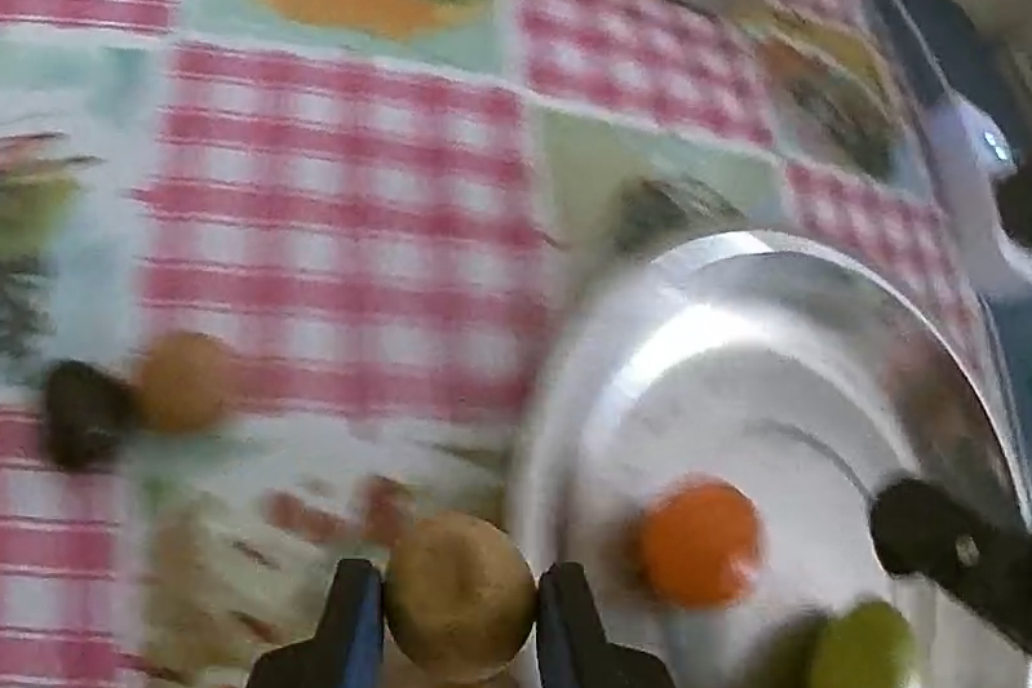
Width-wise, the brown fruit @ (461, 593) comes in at 25 mm.
